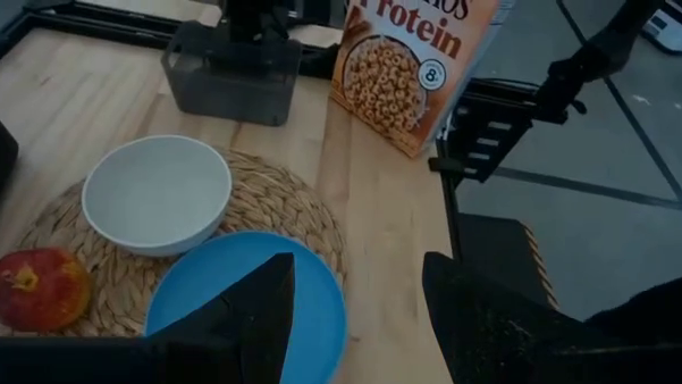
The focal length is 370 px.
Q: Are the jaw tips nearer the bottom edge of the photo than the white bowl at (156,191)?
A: yes
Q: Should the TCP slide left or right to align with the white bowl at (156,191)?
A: left
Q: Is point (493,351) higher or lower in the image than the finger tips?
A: lower
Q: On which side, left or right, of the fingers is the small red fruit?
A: left
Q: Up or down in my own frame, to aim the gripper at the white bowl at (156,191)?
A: down
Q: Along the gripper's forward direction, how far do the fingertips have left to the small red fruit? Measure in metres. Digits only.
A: 0.172
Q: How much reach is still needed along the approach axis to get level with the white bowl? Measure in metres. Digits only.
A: 0.338
